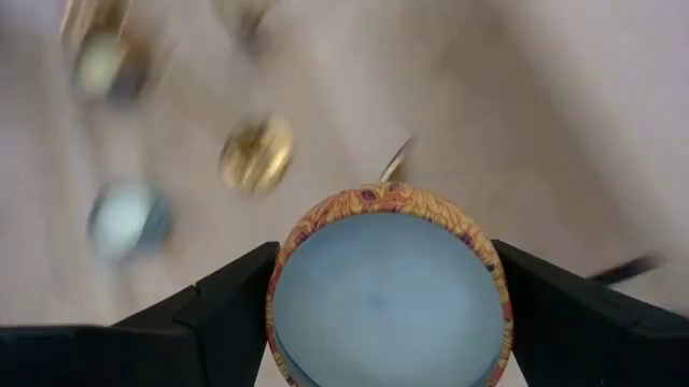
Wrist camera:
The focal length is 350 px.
Prompt: How far into the scene is pixel column 103, row 60, counting from the camera in centimeters? Leave out the unit.
Response: 34.8

Prompt: How far is pixel column 31, row 154 from where the picture was taken in centimeters? Leave out the unit.
Response: 37.6

Prompt: camera to pixel column 70, row 263 distance pls
(in centimeters) Leave out the unit.
Response: 34.1

Prompt: Length of the straight line joining pixel column 103, row 60 and the orange-patterned candle tin seen at column 389, row 287 in centimeters? Leave out the unit.
Response: 40.0

Prompt: Depth reading at the orange-patterned candle tin seen at column 389, row 287 in centimeters? Leave out the unit.
Response: 8.5

Prompt: does pixel column 51, row 192 sit further than 30 cm away from the lens
Response: Yes

Prompt: What's the range from the camera to pixel column 262, row 315 in centimeters? Leave out the unit.
Response: 8.8

Prompt: How far is pixel column 357, row 335 from where the picture was taken in centimeters? Leave out the unit.
Response: 8.7

